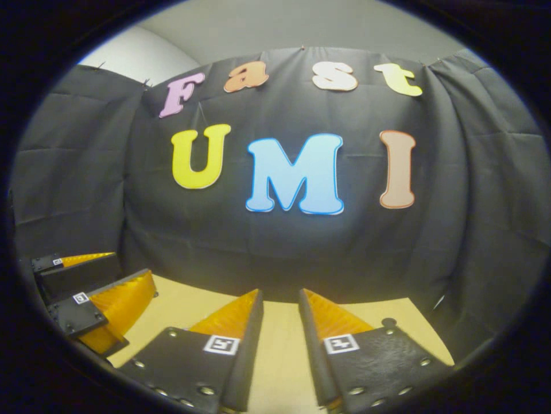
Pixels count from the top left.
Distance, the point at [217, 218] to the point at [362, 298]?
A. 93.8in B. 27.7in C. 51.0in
B
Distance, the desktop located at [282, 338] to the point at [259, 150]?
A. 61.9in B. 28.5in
B
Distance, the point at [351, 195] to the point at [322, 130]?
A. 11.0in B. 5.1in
A
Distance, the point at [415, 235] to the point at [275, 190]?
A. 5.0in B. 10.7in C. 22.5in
C
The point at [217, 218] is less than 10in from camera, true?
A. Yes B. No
B
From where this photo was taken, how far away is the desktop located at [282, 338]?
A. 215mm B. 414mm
B
